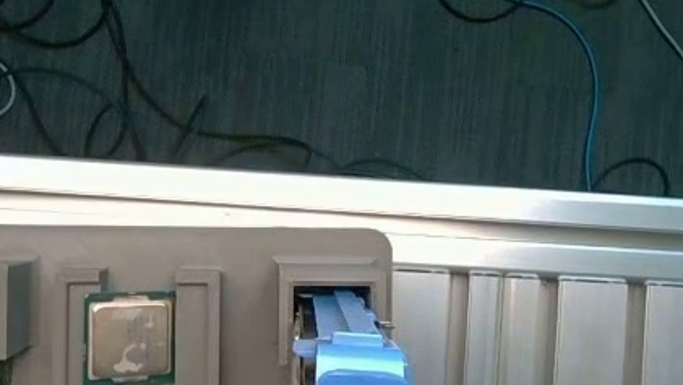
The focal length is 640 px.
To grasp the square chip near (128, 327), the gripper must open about three centimetres.
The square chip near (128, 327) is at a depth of twenty-six centimetres.
